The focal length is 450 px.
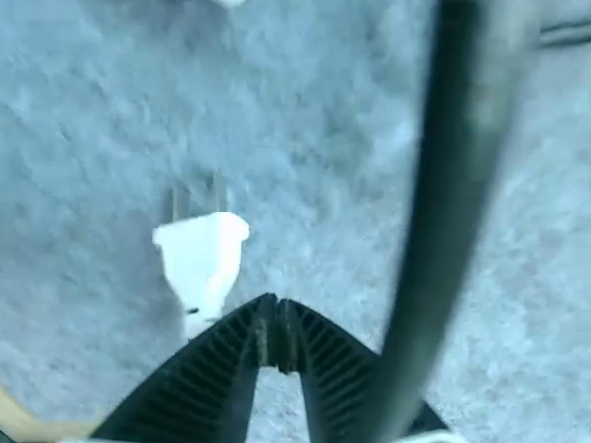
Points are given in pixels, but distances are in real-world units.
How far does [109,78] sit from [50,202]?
4.2cm

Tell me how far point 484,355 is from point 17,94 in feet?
0.546

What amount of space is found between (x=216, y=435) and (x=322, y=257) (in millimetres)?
69

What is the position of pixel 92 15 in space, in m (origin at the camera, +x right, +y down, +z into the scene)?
(-0.053, -0.054, 0.121)

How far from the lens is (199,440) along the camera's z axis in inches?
3.24

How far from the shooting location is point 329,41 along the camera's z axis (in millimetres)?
122

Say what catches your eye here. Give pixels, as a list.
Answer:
- blurred black cord (451, 188)
- white two-prong plug (203, 259)

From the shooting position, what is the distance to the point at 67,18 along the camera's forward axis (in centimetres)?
12.1

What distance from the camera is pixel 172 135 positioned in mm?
130

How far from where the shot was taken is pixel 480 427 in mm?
165

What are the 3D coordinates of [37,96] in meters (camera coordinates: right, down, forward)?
(-0.071, -0.035, 0.128)

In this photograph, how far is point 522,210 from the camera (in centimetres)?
13.7

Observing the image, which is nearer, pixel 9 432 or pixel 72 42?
pixel 72 42

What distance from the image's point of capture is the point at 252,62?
0.407 feet

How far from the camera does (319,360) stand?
0.104m

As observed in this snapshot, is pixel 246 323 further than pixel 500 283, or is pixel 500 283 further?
pixel 500 283

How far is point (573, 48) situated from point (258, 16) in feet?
0.286

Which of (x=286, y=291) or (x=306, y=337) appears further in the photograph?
(x=286, y=291)
